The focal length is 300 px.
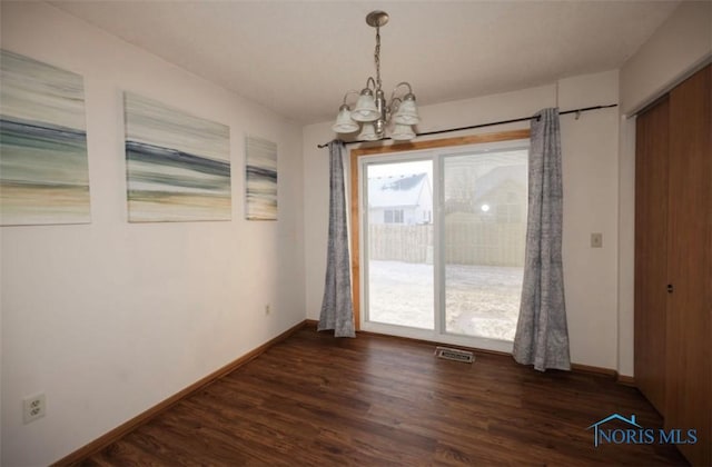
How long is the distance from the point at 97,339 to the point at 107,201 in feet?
2.76

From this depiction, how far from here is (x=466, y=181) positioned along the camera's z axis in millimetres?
3084

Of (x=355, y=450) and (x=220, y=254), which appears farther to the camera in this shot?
(x=220, y=254)

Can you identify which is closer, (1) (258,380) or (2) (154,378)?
(2) (154,378)

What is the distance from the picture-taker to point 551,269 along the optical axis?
8.38ft

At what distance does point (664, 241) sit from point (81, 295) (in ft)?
12.0

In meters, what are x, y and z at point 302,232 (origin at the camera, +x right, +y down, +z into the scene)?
(-0.69, -0.01, 3.78)

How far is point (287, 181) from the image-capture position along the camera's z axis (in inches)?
138

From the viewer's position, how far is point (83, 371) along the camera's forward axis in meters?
1.75

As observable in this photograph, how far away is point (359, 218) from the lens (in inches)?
141

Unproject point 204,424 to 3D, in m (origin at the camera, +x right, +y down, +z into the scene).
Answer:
(-1.02, 1.28, 2.00)

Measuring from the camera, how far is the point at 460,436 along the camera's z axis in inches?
72.9

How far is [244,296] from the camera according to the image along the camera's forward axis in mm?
2885

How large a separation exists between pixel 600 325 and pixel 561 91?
2.04 metres

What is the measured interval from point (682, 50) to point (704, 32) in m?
0.17

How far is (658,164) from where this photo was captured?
204 centimetres

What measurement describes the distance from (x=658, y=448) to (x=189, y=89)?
393 cm

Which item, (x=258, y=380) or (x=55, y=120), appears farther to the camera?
(x=258, y=380)

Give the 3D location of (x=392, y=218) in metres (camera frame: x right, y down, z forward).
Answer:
(0.43, -0.18, 3.50)

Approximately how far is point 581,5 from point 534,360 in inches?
102

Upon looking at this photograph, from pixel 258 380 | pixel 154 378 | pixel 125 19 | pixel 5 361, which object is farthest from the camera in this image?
pixel 258 380

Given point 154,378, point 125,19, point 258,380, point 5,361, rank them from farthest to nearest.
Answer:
point 258,380 → point 154,378 → point 125,19 → point 5,361

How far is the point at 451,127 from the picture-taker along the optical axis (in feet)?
9.95
